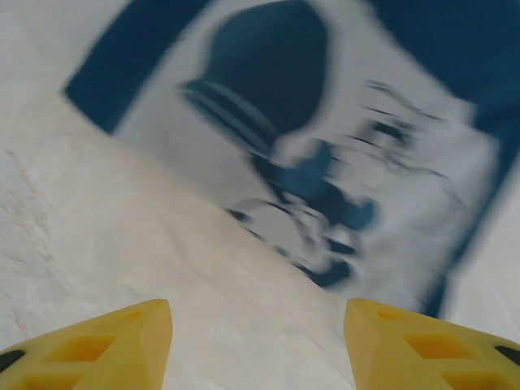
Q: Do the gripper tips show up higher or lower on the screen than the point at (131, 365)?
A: higher
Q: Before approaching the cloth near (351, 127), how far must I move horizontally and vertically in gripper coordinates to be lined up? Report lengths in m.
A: 0.046 meters right; 0.034 meters up
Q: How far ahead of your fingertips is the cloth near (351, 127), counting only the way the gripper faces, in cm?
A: 8.6 centimeters
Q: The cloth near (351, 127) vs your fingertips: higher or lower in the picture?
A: higher
